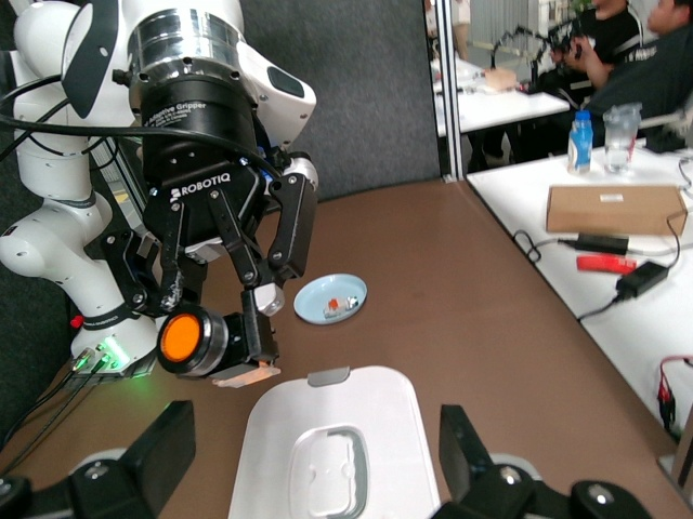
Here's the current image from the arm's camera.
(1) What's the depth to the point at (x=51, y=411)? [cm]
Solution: Along the camera's viewing axis, the point at (x=51, y=411) is 91.5 cm out.
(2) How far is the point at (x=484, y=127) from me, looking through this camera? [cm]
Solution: The distance between the lens and the point at (x=484, y=127) is 213.2 cm.
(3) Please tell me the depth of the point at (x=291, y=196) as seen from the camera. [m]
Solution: In this image, the depth of the point at (x=291, y=196) is roughly 0.246 m.
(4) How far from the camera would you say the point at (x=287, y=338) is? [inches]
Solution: The point at (x=287, y=338) sits 37.9 in from the camera.
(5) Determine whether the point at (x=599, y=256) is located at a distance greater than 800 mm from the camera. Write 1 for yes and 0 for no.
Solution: 1
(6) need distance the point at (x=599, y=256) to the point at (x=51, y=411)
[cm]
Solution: Straight-line distance, the point at (x=599, y=256) to the point at (x=51, y=411): 129.3 cm.
